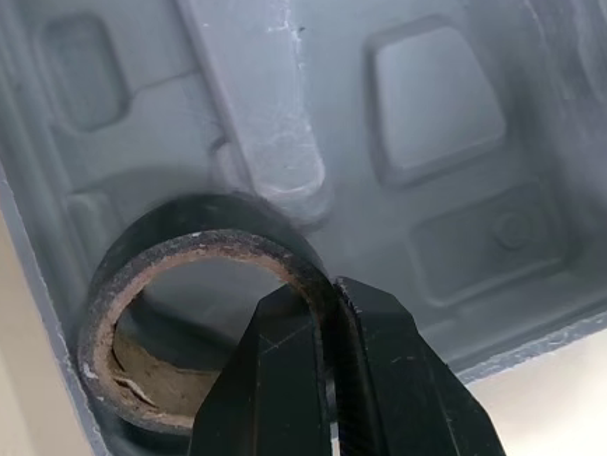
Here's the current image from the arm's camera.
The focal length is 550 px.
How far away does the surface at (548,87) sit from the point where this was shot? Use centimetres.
~12.0 centimetres
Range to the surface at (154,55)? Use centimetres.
~10.8 centimetres
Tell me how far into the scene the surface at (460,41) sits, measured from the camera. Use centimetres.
~12.1 centimetres
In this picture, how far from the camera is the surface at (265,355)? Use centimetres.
~7.1 centimetres
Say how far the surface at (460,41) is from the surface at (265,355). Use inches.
~3.3 inches
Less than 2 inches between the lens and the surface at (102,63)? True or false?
false
